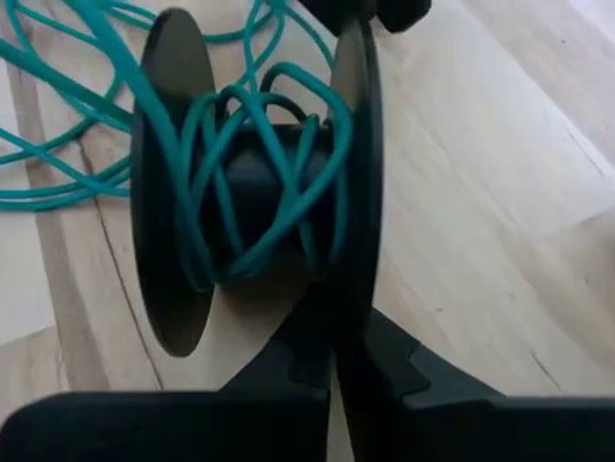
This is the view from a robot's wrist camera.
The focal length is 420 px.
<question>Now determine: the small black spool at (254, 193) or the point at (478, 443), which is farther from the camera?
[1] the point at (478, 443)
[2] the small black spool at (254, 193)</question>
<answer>[2] the small black spool at (254, 193)</answer>
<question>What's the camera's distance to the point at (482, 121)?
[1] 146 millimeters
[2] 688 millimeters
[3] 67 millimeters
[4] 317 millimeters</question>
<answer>[1] 146 millimeters</answer>
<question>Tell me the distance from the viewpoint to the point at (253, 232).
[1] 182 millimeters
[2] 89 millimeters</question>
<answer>[2] 89 millimeters</answer>
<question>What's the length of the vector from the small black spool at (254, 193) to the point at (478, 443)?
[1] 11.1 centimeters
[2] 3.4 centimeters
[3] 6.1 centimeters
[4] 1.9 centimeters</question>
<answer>[3] 6.1 centimeters</answer>
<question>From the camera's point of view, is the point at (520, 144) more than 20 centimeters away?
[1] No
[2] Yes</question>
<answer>[1] No</answer>
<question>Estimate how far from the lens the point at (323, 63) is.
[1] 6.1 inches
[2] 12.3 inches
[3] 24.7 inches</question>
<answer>[1] 6.1 inches</answer>
